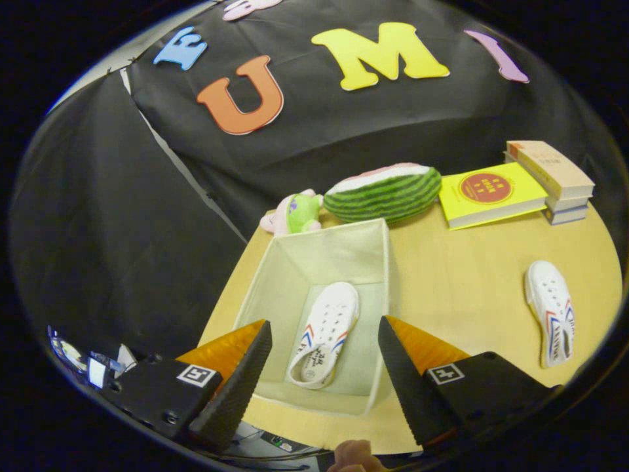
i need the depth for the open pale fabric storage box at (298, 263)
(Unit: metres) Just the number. 0.395
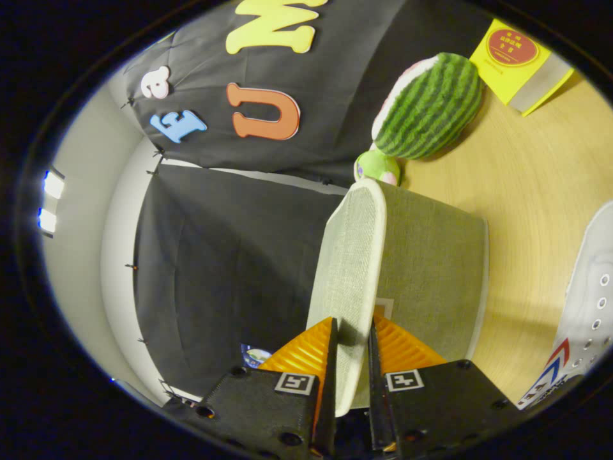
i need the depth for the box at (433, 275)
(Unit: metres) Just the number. 0.151
